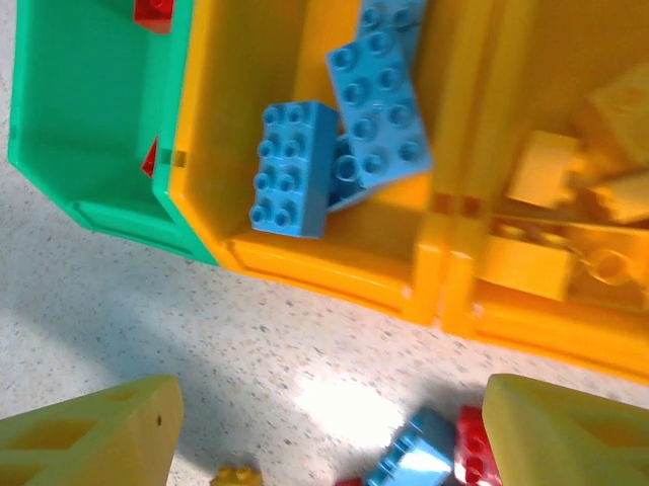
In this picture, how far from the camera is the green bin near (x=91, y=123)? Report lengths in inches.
10.0
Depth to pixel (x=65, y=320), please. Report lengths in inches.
13.0
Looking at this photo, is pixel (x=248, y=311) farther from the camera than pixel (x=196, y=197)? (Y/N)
Y
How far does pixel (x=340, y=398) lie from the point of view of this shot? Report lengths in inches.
9.3
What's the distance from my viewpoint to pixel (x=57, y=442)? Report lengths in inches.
2.8
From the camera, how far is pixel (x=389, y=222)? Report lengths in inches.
8.5
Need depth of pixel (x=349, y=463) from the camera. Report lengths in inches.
9.4
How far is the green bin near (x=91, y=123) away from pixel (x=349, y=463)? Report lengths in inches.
10.6
